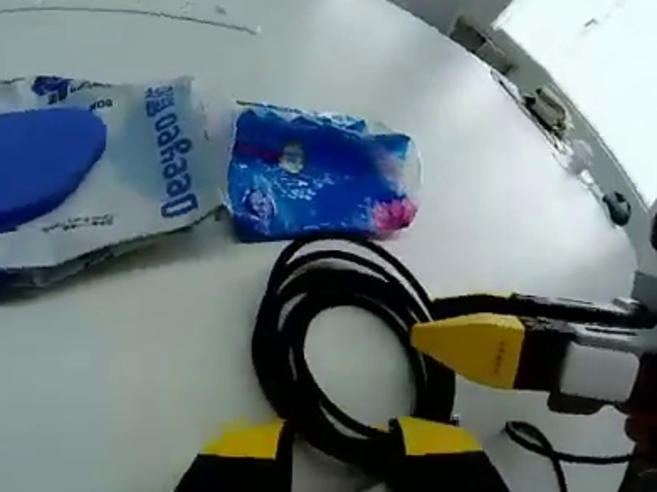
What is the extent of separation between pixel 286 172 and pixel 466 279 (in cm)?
15.1

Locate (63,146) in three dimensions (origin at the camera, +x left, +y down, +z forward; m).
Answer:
(0.124, -0.048, 0.127)

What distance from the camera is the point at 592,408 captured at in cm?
11.2

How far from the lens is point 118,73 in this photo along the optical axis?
0.610 ft

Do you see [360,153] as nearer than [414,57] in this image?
Yes

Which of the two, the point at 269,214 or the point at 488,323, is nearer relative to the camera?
the point at 488,323

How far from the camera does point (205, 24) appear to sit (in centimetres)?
27.1

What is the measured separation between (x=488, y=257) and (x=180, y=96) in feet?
0.859

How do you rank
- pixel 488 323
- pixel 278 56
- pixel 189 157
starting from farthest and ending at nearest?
pixel 278 56
pixel 189 157
pixel 488 323

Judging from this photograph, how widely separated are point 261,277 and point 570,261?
0.461 meters

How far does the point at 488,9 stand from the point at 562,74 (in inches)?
31.67

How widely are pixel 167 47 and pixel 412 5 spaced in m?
1.263

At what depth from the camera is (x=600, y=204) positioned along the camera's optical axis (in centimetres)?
98.7

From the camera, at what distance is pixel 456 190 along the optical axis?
1.053ft

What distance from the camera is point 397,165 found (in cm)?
23.7

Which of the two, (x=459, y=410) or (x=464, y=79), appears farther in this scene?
(x=464, y=79)

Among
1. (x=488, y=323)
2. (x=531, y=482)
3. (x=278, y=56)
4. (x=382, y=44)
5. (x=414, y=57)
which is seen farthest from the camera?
(x=414, y=57)

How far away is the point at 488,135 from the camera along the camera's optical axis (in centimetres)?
50.8

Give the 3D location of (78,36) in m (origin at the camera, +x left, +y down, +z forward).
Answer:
(0.192, -0.163, 0.185)

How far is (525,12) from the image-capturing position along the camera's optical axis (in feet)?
6.065

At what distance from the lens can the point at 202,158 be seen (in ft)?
0.480

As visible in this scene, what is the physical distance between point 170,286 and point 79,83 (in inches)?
5.43

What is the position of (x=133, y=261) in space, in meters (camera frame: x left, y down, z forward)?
(0.083, 0.005, 0.135)
